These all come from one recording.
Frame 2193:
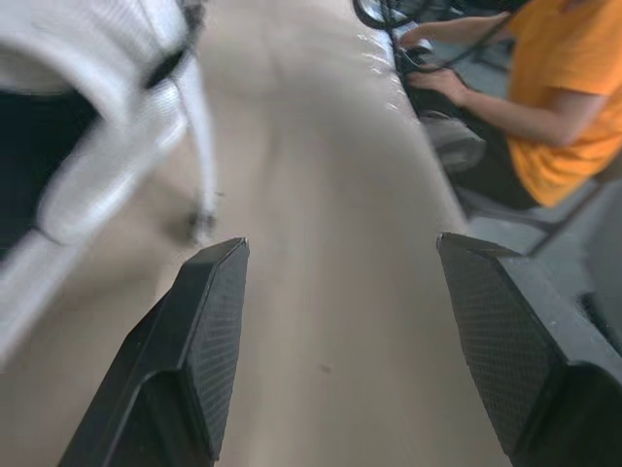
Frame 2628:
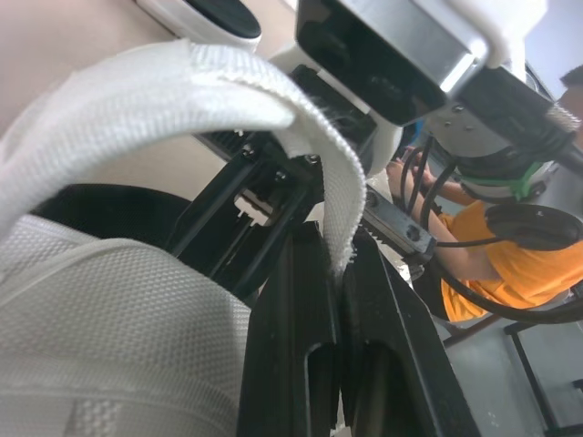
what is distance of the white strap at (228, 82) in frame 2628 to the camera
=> About 5.8 centimetres
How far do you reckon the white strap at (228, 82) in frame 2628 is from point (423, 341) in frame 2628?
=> About 5.3 centimetres
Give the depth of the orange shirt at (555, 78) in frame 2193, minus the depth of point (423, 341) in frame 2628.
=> 77.2 centimetres
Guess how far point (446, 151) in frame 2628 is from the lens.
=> About 20.6 centimetres
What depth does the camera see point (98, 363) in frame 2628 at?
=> About 6.5 centimetres
